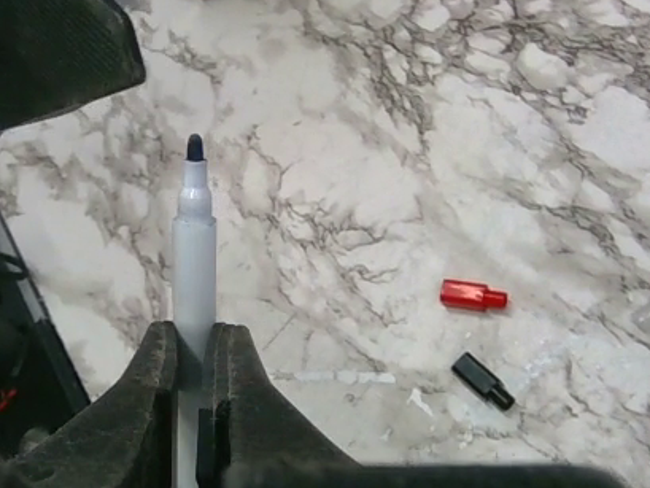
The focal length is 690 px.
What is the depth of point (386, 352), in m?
0.392
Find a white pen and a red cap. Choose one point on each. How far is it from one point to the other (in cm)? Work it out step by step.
White pen: pixel (193, 223), depth ≈ 13.8 cm
Red cap: pixel (464, 294), depth ≈ 37.2 cm
Gap in the image plane ≈ 13.6 cm
Depth gap = 37.2 - 13.8 = 23.4 cm
Total distance = √(gap in the image plane² + depth gap²) = √(13.6² + 23.4²) = 27.1 cm
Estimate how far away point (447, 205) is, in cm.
41.0
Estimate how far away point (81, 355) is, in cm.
51.3
